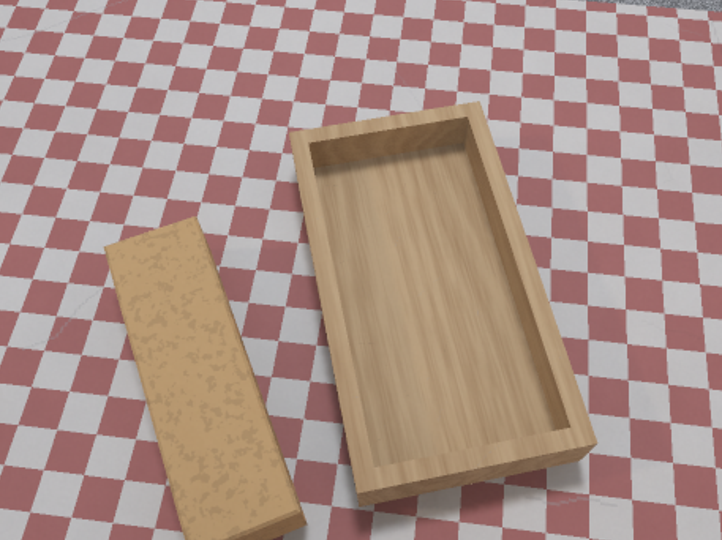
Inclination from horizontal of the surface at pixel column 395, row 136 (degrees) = 89
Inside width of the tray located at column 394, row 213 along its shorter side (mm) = 48
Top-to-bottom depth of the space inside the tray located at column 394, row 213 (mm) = 12
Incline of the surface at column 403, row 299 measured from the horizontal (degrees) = 0
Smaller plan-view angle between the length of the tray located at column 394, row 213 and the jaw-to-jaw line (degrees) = 78
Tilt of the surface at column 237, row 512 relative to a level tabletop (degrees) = 0
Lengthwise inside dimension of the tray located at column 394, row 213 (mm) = 97
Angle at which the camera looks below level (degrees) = 61
